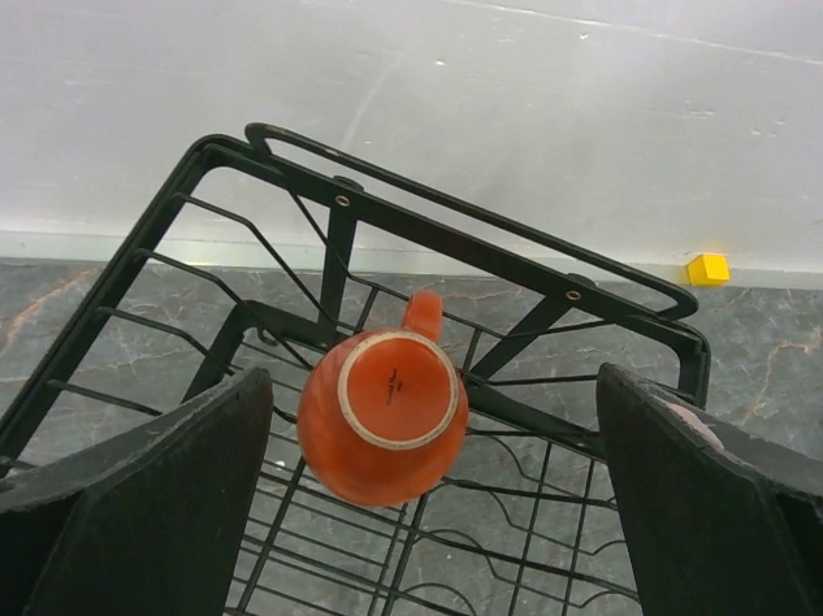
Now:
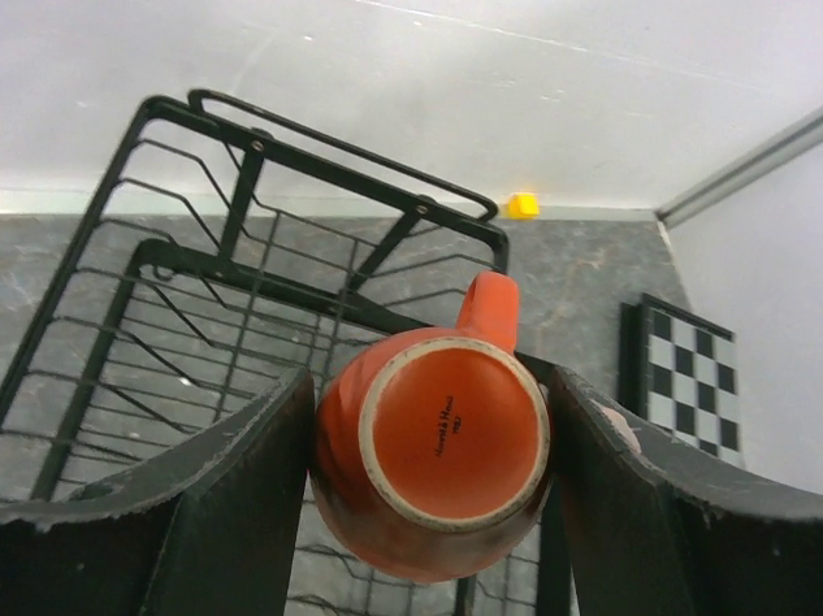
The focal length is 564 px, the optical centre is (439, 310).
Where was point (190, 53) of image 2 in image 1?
[301, 88]
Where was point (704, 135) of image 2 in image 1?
out of view
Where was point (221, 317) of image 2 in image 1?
hidden
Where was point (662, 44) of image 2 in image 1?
out of view
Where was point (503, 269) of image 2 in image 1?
[699, 397]
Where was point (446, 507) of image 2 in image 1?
moved
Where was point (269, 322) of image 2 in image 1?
hidden
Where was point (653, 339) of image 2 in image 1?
out of view
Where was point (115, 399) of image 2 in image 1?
hidden
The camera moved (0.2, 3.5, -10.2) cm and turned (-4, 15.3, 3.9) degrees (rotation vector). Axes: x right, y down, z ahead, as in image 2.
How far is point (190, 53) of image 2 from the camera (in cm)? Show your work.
Match in image 1: (301, 88)
Lens distortion: small
With the camera's turn undone = (301, 88) rotated by (4, -15.3, -3.9) degrees = (98, 29)
Disparity in x = 98 - 190 = -92 px
Pixels from centre = 98 - 439 = -341 px
Depth = (focal length * move right - pixels from centre * move ahead) / disparity = (564 * 0.2 - (-341) * (-10.2)) / (-92) = (112.8 - 3478.2) / (-92) = -3365.4 / (-92) = 36.6 cm
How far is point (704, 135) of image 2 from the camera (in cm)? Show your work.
Match in image 1: out of view, so can't triangulate
Estimated depth ~ 63.4 cm
